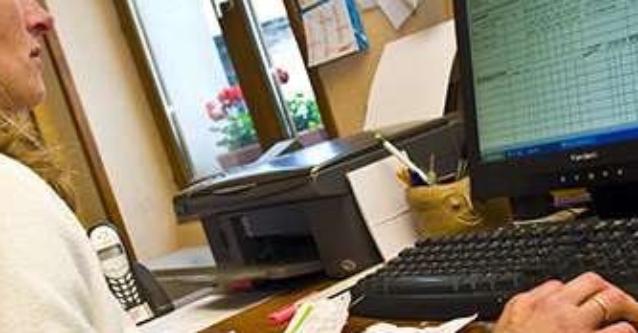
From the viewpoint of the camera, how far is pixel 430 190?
1.23 m

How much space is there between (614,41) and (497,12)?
0.19 meters

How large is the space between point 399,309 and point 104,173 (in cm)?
206

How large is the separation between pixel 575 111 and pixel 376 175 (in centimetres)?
33

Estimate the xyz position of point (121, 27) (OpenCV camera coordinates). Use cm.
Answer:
(-67, -47, 288)

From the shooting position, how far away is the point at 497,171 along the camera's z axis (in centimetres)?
114

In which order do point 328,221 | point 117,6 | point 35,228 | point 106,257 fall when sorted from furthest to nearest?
point 117,6
point 106,257
point 328,221
point 35,228

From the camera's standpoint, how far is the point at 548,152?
1063mm

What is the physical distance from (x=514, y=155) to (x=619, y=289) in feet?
1.38

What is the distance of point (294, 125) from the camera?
2.23 meters

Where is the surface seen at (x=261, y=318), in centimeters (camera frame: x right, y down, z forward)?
(-8, 22, 123)

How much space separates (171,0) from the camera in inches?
106

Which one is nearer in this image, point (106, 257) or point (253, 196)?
point (253, 196)

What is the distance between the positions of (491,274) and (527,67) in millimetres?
334

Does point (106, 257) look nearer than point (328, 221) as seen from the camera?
No

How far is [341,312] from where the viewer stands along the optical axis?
103 centimetres

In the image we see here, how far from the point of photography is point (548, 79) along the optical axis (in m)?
1.06

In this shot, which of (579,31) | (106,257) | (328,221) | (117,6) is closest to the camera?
(579,31)

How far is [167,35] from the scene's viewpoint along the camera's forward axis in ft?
9.02

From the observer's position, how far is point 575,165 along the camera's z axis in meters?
1.02

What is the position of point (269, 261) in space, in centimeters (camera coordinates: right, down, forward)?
(-8, 16, 145)

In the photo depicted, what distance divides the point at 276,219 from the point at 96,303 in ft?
2.58

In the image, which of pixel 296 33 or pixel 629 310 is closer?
pixel 629 310
